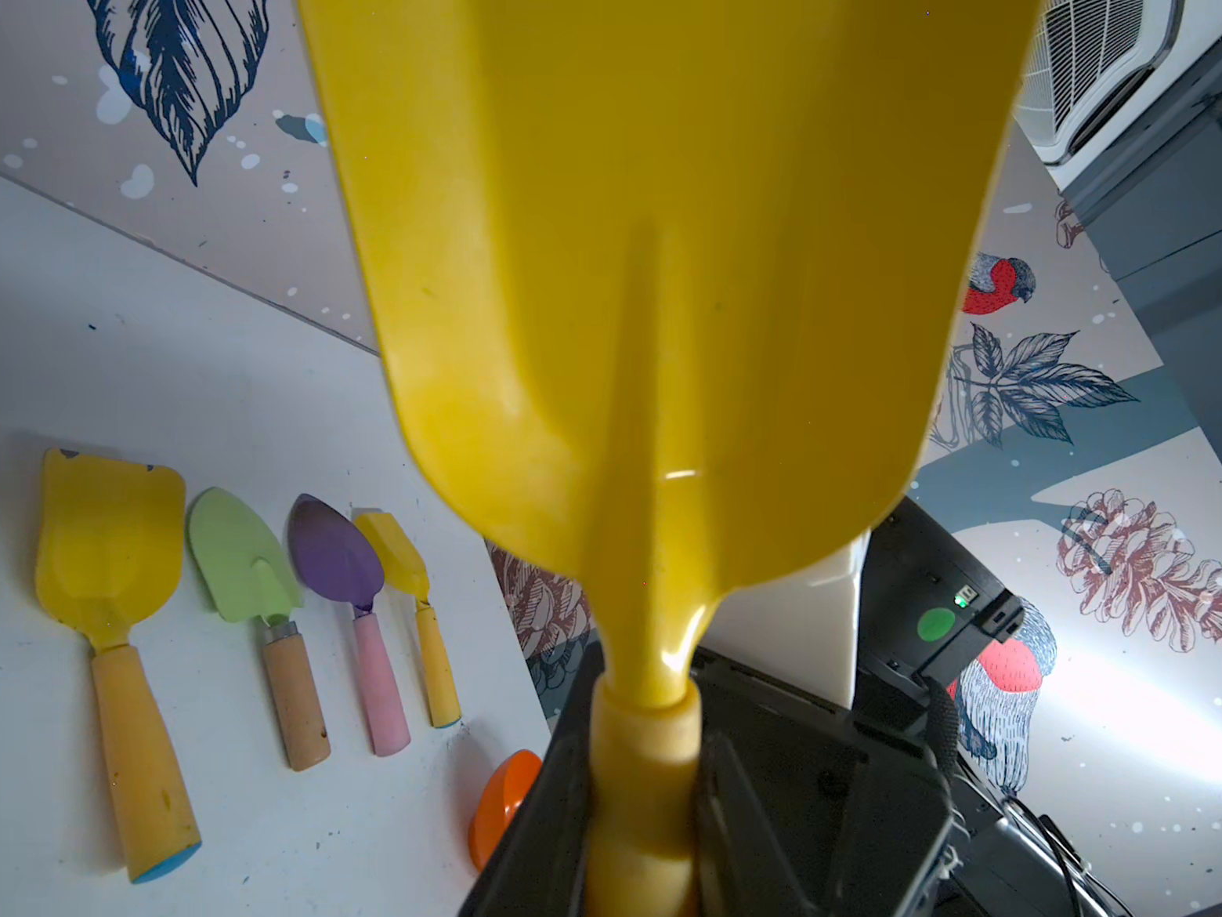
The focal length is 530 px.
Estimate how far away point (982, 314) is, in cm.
73.5
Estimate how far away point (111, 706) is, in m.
0.255
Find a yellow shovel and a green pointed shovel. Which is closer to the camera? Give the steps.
Yellow shovel: at (113, 504), depth: about 28.7 cm
Green pointed shovel: at (238, 553), depth: about 35.7 cm
Depths: 28.7 < 35.7
Answer: yellow shovel
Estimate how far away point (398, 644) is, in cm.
49.2
